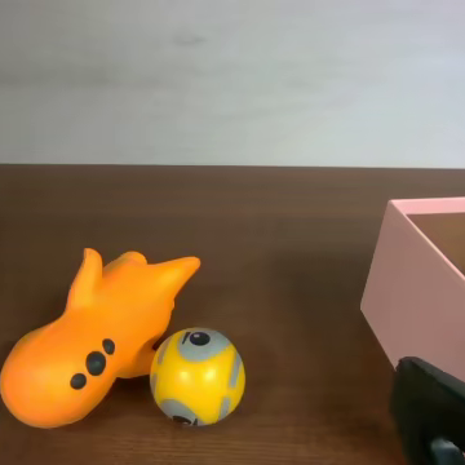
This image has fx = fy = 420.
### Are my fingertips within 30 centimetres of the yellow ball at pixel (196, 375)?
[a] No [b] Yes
b

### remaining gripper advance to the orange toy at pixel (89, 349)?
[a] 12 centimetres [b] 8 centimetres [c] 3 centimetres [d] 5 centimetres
a

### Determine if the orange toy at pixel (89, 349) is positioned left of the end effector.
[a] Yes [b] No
a

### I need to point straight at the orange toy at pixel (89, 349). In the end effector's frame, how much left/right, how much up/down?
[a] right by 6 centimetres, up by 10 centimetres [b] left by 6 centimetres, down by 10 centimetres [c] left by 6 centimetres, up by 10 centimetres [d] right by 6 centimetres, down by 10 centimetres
b

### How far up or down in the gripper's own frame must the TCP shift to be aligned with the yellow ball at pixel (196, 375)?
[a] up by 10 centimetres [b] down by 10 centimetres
b

